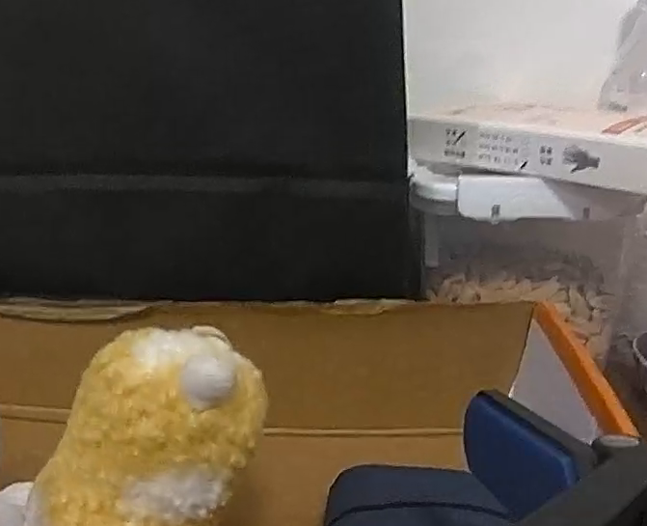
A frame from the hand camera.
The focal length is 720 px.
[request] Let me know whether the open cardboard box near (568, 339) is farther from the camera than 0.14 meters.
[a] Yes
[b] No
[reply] [a]
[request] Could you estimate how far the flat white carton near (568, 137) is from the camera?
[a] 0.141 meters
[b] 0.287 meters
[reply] [b]
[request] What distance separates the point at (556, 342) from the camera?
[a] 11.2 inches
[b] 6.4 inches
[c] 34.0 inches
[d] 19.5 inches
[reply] [a]
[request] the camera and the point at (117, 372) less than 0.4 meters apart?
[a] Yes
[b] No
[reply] [a]
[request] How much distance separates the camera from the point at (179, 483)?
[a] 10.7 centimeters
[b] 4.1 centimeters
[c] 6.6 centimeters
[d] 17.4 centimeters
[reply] [d]
